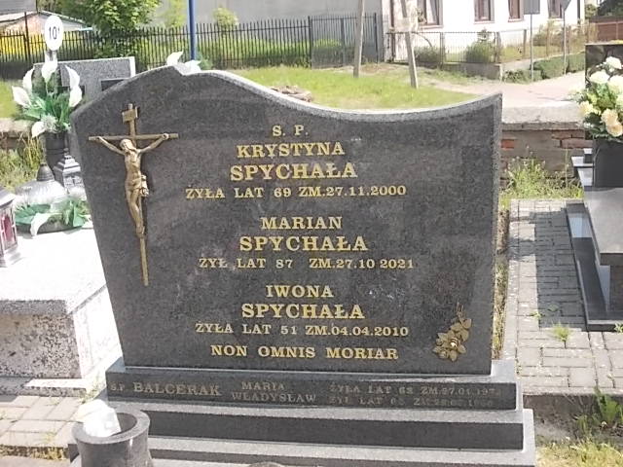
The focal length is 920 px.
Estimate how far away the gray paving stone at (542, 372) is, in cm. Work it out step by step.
Edge pixels: (517, 371), (561, 372)
Real size ≈ 17.6 cm
Size in pixels = √((561 - 517)² + (372 - 371)²) = 44 px
Depth = focal length × real size / size in pixels = 920 × 17.6 / 44 = 368.0 cm
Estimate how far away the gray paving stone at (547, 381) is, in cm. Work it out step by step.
Edge pixels: (520, 382), (567, 382)
Real size ≈ 18.3 cm
Size in pixels = 567 - 520 = 47 px
Depth = focal length × real size / size in pixels = 920 × 18.3 / 47 = 358.2 cm
